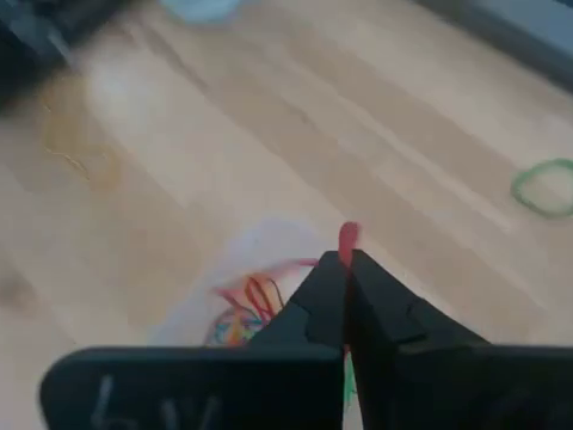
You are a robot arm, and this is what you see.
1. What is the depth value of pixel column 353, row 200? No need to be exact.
35cm.
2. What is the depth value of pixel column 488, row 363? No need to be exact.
3cm.
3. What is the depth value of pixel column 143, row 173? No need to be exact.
38cm.
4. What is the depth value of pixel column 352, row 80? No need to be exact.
40cm.
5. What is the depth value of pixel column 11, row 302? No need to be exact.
34cm.
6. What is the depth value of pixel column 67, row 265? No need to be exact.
35cm.
